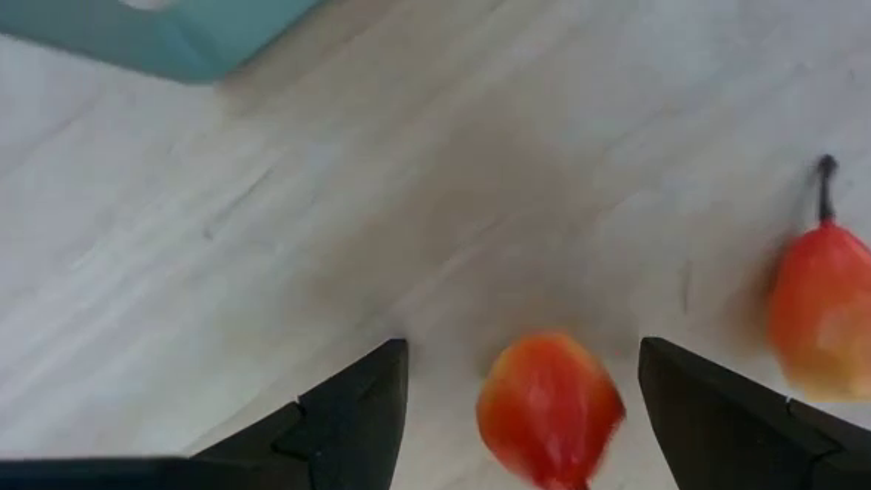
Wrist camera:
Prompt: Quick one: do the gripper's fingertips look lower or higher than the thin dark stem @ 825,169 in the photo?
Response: lower

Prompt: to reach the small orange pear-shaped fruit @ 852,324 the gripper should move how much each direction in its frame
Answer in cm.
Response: right by 6.4, up by 1.4 and back by 1.3

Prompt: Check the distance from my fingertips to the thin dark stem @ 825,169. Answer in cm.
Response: 8.1

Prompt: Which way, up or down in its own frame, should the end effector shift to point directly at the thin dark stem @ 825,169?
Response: up

